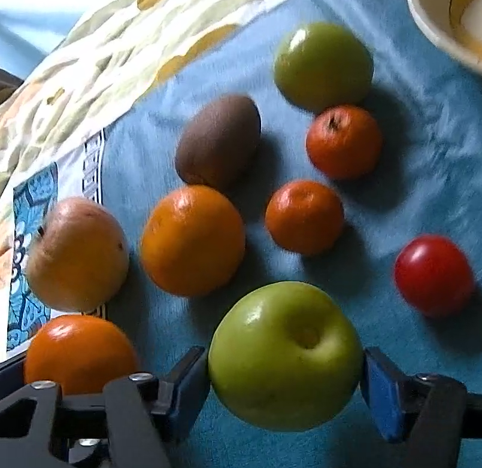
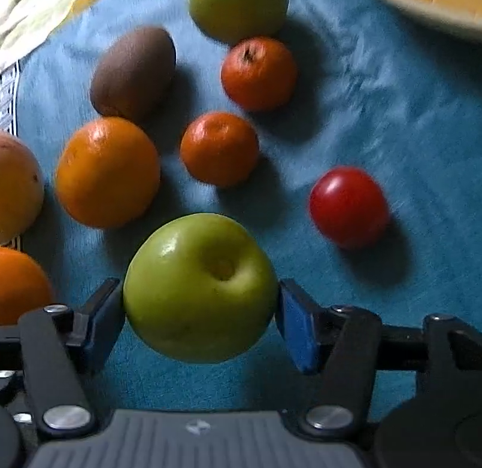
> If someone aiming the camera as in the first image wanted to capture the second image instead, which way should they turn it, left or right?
Right
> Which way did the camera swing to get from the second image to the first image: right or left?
Left
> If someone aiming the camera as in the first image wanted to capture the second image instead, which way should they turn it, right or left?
Right
